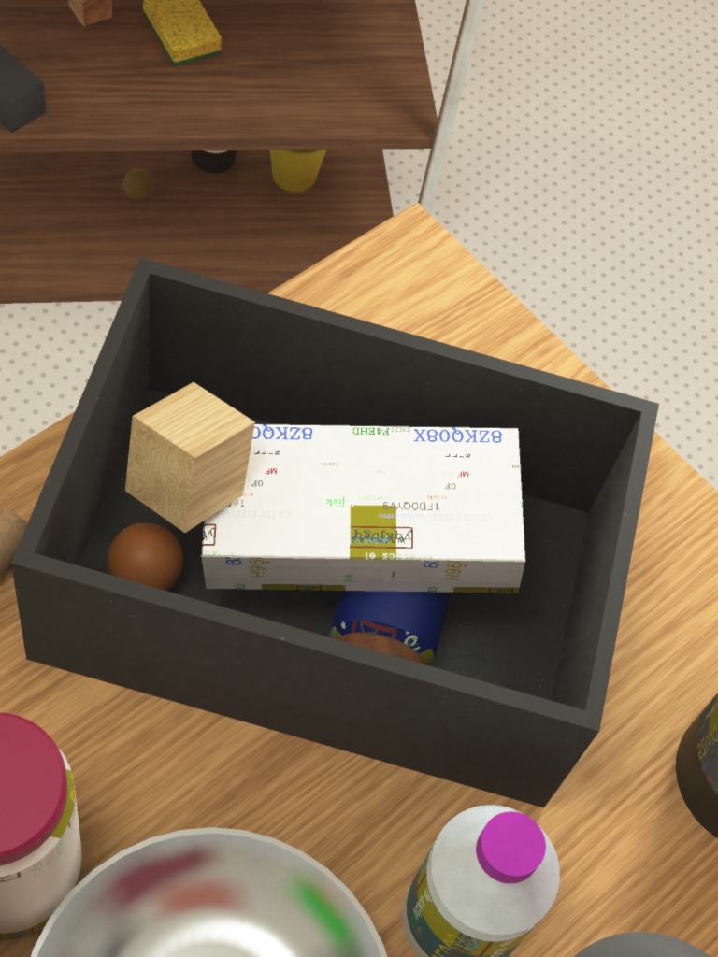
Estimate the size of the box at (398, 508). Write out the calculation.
Actual span ≈ 15.8 cm
Opposite edges: (226, 506), (521, 510)
Span in the image = sqrt((521 - 226)^2 + (510 - 506)^2) = 295 px
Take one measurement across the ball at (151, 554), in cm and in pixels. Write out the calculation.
Actual span ≈ 4.1 cm
Opposite edges: (111, 543), (182, 563)
Span in the image = sqrt((182 - 111)^2 + (563 - 543)^2) = 74 px
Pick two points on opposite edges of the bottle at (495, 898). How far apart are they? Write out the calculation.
Actual span ≈ 6.2 cm
Opposite edges: (424, 859), (538, 922)
Span in the image = sqrt((538 - 424)^2 + (922 - 859)^2) = 130 px
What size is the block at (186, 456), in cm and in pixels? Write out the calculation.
Actual span ≈ 6.7 cm
Opposite edges: (152, 508), (223, 402)
Span in the image = sqrt((223 - 152)^2 + (508 - 402)^2) = 128 px
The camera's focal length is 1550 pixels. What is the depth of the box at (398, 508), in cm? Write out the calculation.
Distance = focal length * actual span / span in the image = 1550 * 15.8 / 295 = 83.0 cm
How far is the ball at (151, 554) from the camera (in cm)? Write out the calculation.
Distance = focal length * actual span / span in the image = 1550 * 4.1 / 74 = 85.9 cm
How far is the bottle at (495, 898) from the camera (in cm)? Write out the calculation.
Distance = focal length * actual span / span in the image = 1550 * 6.2 / 130 = 73.9 cm
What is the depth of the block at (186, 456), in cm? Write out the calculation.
Distance = focal length * actual span / span in the image = 1550 * 6.7 / 128 = 81.1 cm
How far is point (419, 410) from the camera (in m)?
0.91
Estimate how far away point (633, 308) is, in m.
2.06
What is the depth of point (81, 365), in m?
1.91
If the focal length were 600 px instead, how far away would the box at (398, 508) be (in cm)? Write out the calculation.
Distance = focal length * actual span / span in the image = 600 * 15.8 / 295 = 32.1 cm
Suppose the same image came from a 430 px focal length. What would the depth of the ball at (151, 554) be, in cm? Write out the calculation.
Distance = focal length * actual span / span in the image = 430 * 4.1 / 74 = 23.8 cm
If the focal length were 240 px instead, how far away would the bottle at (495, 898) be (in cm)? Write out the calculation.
Distance = focal length * actual span / span in the image = 240 * 6.2 / 130 = 11.4 cm
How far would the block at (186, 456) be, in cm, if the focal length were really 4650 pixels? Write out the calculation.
Distance = focal length * actual span / span in the image = 4650 * 6.7 / 128 = 243.4 cm
